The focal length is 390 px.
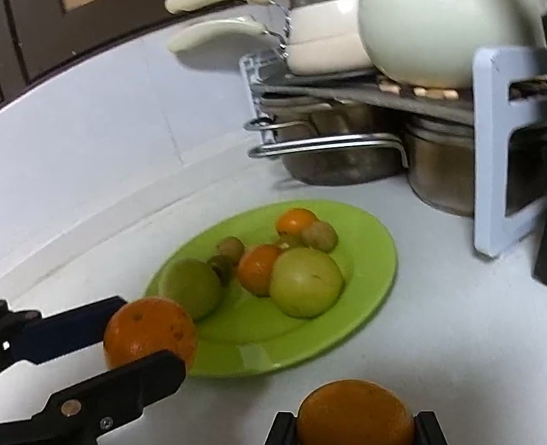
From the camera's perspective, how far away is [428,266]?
0.30 m

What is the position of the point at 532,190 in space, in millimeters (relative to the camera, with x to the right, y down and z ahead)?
(226, -41, 298)

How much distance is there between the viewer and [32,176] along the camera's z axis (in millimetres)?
476

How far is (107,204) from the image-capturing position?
532 millimetres

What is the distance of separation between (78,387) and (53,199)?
0.47 m

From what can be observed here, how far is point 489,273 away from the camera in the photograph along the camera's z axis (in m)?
0.27

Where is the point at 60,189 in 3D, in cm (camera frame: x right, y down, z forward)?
(-30.4, -6.4, 50.2)

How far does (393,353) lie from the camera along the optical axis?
0.23 meters

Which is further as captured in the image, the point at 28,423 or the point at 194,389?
the point at 194,389

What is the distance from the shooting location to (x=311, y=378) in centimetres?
23.3

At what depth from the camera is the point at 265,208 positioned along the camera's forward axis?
1.365ft

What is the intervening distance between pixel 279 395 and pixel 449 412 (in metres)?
0.11

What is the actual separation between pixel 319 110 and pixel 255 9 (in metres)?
0.25

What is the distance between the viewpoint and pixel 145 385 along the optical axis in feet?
0.41

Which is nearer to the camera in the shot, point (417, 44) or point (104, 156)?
point (417, 44)

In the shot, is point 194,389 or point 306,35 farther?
point 306,35

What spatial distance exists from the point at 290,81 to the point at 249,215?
16.5cm

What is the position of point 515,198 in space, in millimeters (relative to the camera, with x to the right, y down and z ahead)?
(198, -29, 284)

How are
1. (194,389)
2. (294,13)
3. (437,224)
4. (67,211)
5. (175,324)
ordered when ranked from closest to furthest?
(175,324), (194,389), (437,224), (294,13), (67,211)

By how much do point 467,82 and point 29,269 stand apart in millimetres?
572

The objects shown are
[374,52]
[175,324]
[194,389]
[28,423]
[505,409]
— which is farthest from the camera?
[374,52]

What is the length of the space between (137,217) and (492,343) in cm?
48.6

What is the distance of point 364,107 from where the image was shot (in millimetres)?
408
